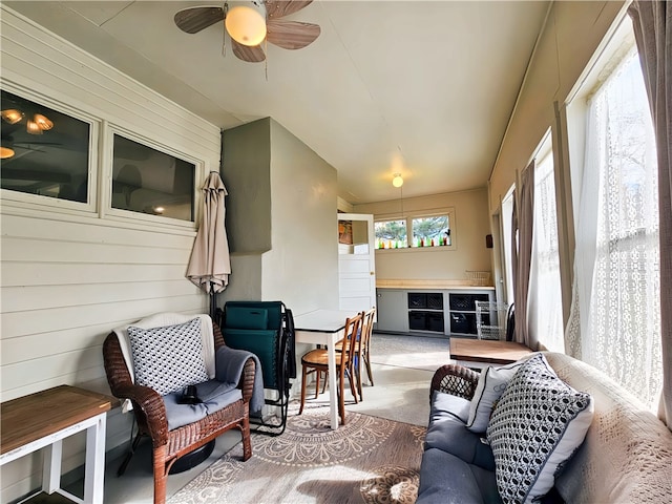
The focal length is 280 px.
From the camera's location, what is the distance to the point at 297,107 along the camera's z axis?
8.81 ft

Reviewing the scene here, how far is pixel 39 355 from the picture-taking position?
164 centimetres

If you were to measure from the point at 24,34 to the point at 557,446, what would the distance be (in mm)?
3301

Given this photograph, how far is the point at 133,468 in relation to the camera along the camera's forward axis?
6.05 ft

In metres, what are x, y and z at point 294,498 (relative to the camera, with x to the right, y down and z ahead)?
(-0.23, 1.37, 1.57)

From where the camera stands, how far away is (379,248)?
20.7 ft

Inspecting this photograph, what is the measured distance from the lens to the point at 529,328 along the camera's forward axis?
2531 mm

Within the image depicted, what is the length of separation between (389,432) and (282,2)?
9.57 ft

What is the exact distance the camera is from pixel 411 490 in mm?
1585

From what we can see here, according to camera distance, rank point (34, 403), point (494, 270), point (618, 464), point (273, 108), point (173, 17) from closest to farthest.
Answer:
point (618, 464), point (34, 403), point (173, 17), point (273, 108), point (494, 270)

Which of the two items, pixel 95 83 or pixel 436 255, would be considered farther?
pixel 436 255

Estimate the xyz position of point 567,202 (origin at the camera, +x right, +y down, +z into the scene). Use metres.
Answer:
(1.31, -0.28, 1.59)

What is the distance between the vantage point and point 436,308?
205 inches

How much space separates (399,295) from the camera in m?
5.48

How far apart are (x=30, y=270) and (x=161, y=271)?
787 millimetres

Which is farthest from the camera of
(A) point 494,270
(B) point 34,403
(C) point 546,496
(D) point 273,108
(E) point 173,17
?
(A) point 494,270

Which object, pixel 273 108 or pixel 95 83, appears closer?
pixel 95 83

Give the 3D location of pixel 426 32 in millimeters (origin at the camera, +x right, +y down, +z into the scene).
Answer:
(599, -1450, 1854)

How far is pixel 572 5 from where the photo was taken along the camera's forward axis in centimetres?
144

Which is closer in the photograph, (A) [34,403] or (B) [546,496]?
(B) [546,496]

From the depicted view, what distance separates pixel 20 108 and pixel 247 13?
1500mm

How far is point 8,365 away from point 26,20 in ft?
6.55

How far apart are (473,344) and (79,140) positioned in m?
3.62
